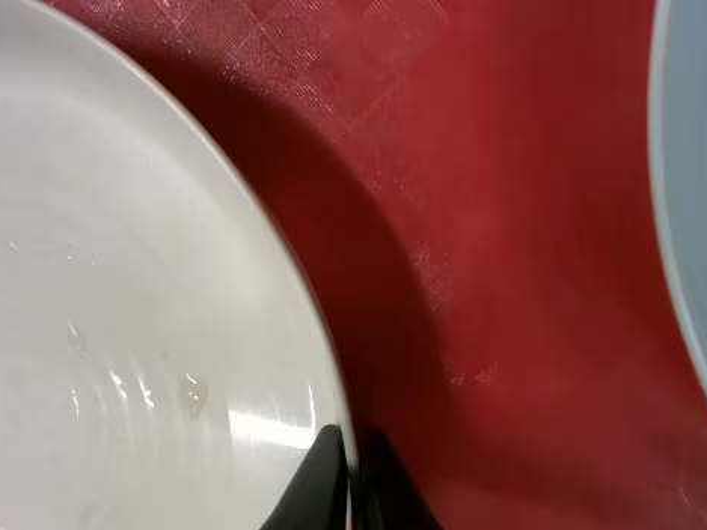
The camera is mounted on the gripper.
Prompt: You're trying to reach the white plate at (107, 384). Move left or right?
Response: left

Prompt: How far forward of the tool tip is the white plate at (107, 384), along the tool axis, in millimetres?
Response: 20

